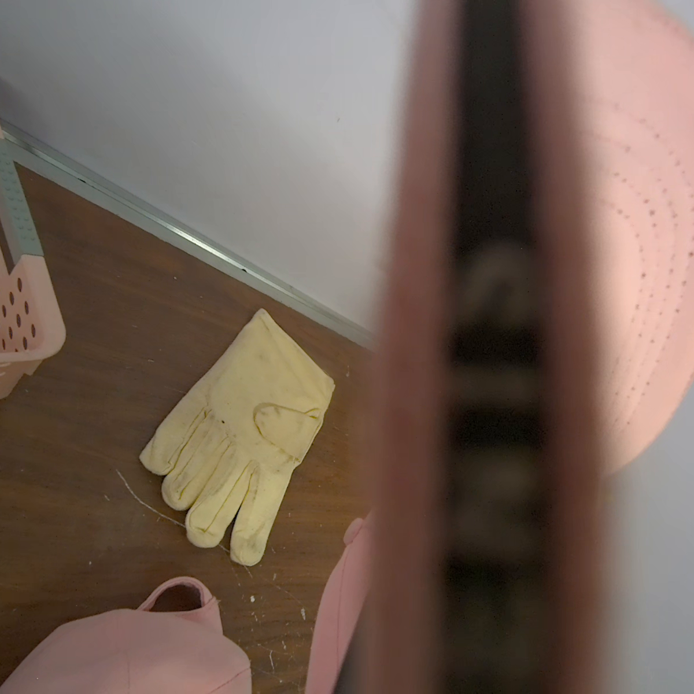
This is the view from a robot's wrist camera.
| the cream glove at pixel (230, 442) camera depth | 14.9 in. |
| the pink fabric baseball cap at pixel (122, 652) camera depth | 8.3 in. |
| the cream glove at pixel (230, 442) width, estimated | 5.0 in. |
